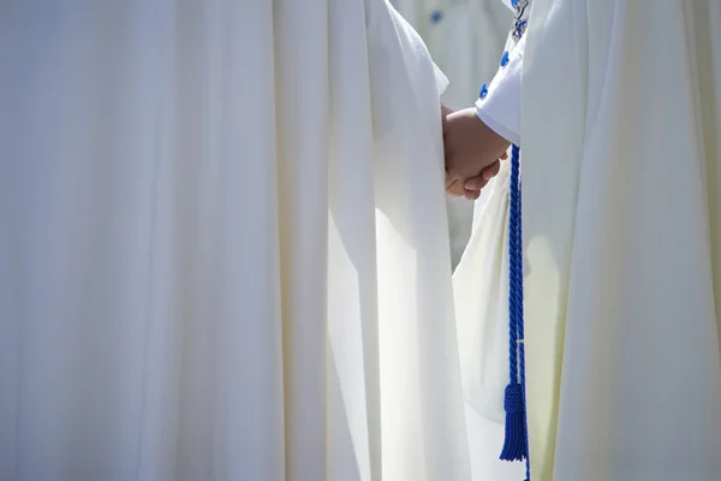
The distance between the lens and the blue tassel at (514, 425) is 4.2 ft.
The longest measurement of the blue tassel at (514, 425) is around 0.3 ft.
